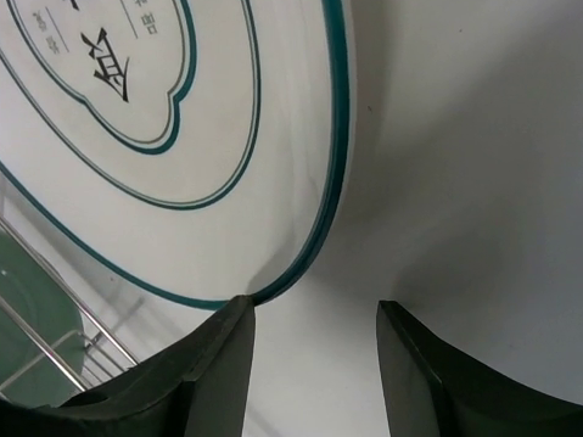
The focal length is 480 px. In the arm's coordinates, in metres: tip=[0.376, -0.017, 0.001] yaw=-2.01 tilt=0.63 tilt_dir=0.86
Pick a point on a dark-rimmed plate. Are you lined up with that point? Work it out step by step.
Dark-rimmed plate: at (167, 125)
Spot straight below the gripper: (338, 282)
Offset right in the image ≈ -0.066 m
Offset up in the image ≈ 0.040 m
Image right, in the arm's axes = (cos(yaw), sin(yaw)) = (cos(-2.01), sin(-2.01)) = (-0.425, -0.905)
Image up, in the arm's axes = (-sin(yaw), cos(yaw)) = (0.905, -0.425)
Move = offset right * image right + offset up * image up = -0.066 * (-0.425, -0.905) + 0.040 * (0.905, -0.425) = (0.064, 0.043) m
Goal = tip + move = (0.376, -0.017) + (0.064, 0.043) = (0.440, 0.026) m
Length of the move = sqrt(0.064^2 + 0.043^2) = 0.077 m
Lined up (within 0.02 m)? 0.077 >= 0.02, so no
